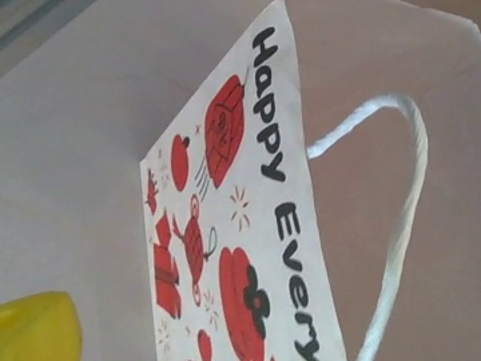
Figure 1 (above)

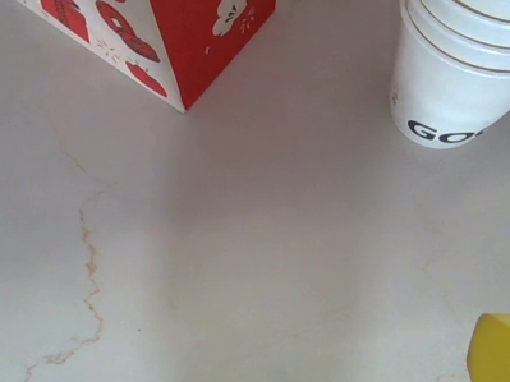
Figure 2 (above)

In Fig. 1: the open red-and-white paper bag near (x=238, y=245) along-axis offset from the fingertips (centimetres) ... 13
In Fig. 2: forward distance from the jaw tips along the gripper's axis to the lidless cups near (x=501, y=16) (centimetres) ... 12
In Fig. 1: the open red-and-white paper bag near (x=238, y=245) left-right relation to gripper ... left
